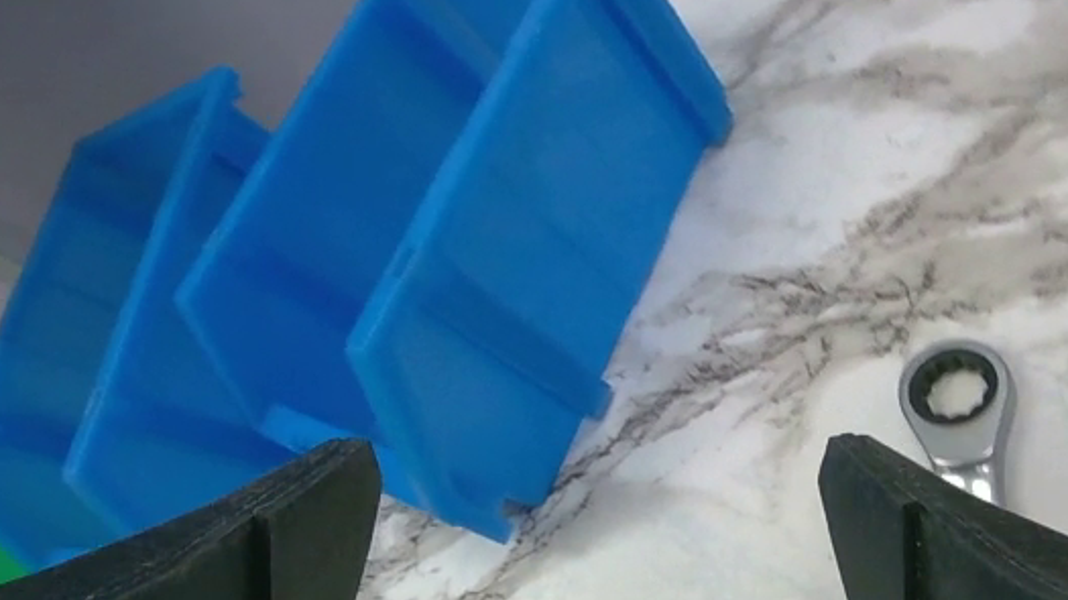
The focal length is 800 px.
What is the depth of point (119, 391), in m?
0.32
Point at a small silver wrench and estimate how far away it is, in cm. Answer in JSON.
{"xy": [961, 444], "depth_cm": 23.1}
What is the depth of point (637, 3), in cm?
30.2
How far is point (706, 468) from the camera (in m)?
0.29
